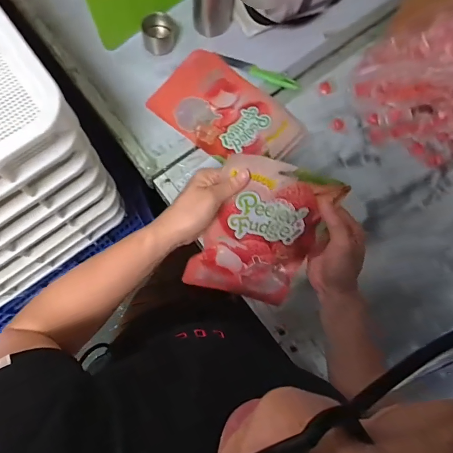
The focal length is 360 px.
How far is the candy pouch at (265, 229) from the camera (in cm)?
47.2
